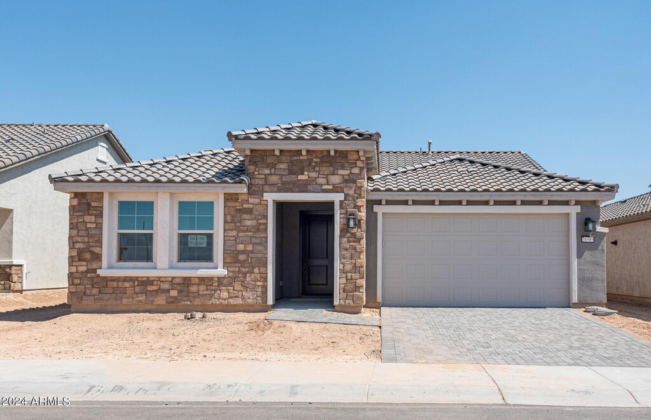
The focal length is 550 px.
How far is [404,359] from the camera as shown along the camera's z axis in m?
8.27

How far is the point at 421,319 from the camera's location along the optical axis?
38.0ft

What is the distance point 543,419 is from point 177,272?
27.8ft

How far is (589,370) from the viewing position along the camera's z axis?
7.49m

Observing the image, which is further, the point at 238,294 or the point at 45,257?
the point at 45,257

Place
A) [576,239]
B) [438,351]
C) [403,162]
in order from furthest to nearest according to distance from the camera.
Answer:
[403,162] → [576,239] → [438,351]

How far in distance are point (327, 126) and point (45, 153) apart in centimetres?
1028

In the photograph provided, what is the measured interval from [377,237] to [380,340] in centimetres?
381

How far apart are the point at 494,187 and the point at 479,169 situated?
6.54 feet

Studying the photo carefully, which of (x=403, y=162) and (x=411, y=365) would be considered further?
(x=403, y=162)

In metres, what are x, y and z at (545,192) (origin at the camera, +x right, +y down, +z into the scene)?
(5.14, -0.40, 12.98)

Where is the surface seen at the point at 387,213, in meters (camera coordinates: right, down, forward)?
(1.48, 0.08, 13.25)

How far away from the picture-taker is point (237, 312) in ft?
40.0

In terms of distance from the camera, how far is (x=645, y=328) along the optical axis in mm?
11211

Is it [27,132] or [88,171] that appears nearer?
[88,171]

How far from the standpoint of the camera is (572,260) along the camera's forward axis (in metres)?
13.1

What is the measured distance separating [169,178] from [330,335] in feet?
16.3

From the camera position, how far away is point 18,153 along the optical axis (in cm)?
1683

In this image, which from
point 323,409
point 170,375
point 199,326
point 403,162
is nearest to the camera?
point 323,409

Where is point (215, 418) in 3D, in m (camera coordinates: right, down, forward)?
(-1.13, 2.14, 5.69)

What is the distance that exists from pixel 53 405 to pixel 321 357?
3.88m

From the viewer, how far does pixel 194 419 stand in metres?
5.66

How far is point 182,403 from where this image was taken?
6.31 meters
